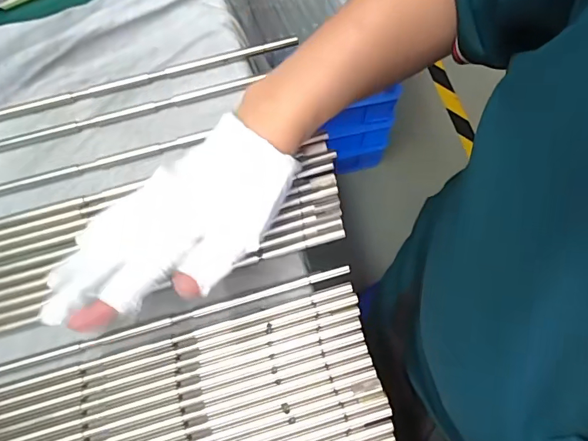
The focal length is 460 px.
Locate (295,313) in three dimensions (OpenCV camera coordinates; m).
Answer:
(0.001, 0.062, 0.309)

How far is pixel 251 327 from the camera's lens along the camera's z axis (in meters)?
0.308

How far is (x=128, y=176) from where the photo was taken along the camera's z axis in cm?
34.8

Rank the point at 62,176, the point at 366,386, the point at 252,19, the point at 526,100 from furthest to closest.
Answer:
the point at 252,19, the point at 62,176, the point at 366,386, the point at 526,100

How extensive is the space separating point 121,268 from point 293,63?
163 millimetres

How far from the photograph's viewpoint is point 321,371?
0.297 metres

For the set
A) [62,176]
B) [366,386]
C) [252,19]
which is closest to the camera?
[366,386]

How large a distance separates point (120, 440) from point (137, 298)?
0.103 m

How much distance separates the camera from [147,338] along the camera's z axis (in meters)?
0.312

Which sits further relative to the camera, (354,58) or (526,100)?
(354,58)

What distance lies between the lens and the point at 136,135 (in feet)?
1.180

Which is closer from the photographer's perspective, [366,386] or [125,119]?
[366,386]

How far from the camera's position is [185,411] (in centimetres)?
29.6

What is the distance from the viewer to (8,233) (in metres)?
0.337

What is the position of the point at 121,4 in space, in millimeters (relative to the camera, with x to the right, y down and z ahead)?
(-135, -170, 375)

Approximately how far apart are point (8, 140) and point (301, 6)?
49.2 centimetres

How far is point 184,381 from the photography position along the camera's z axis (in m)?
0.301

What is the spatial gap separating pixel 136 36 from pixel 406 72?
22.1cm

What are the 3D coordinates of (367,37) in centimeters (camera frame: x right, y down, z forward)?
(4.7, -11.6, 29.2)

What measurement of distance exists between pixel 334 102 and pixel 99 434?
25.4 centimetres

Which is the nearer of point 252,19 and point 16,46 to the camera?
point 16,46

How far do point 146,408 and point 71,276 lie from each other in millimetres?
95

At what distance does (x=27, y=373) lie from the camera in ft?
1.010
